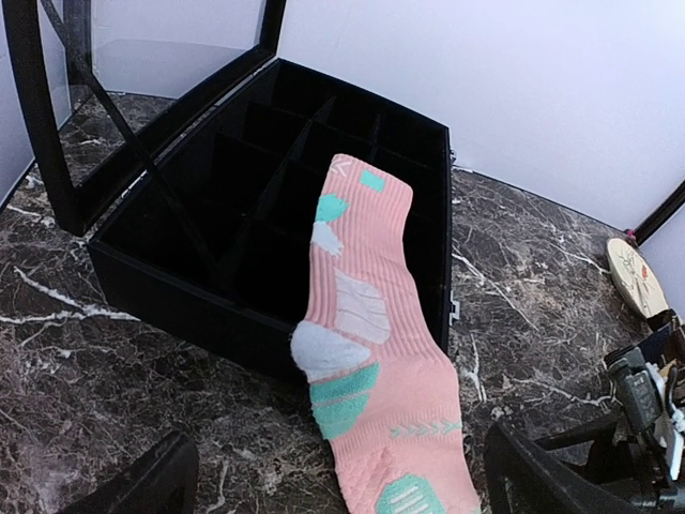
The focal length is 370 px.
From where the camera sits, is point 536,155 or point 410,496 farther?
point 536,155

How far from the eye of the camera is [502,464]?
0.077 meters

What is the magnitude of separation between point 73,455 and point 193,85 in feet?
1.513

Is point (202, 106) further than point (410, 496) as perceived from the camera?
Yes

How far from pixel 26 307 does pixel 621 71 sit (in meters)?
0.808

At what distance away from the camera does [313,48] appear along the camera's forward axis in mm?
421

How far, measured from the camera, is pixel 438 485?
214 mm

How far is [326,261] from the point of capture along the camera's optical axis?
25.1 centimetres

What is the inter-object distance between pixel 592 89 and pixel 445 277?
46.9 cm

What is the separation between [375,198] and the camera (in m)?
0.320

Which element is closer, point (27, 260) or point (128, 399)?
point (128, 399)

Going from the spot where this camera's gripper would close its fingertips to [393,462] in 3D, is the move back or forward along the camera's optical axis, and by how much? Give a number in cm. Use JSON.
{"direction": "forward", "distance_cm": 12.6}

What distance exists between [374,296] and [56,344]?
0.240 metres

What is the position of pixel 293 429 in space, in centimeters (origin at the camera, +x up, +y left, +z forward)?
(-12.1, 2.8, 24.0)

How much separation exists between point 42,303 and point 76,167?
16.4cm

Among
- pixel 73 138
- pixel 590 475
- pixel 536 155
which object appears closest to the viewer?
pixel 590 475

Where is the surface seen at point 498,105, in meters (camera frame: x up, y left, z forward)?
(0.230, -0.248, 0.483)

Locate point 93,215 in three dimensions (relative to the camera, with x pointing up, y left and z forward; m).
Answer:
(0.027, 0.151, 0.196)

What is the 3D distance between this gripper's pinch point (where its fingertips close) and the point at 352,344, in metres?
0.112

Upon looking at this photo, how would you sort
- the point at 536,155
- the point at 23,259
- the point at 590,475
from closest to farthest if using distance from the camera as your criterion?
the point at 590,475 → the point at 23,259 → the point at 536,155

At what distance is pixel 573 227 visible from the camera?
0.571m

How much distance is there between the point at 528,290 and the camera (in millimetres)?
415

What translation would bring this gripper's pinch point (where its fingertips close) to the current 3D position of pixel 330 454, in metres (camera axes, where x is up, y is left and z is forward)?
(-0.087, 0.004, 0.146)

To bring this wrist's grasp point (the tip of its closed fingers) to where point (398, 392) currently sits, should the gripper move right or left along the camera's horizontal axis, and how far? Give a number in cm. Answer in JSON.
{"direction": "right", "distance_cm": 3.5}

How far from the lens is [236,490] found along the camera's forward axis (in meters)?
0.201

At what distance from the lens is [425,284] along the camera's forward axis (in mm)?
287

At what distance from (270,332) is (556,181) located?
62.2 cm
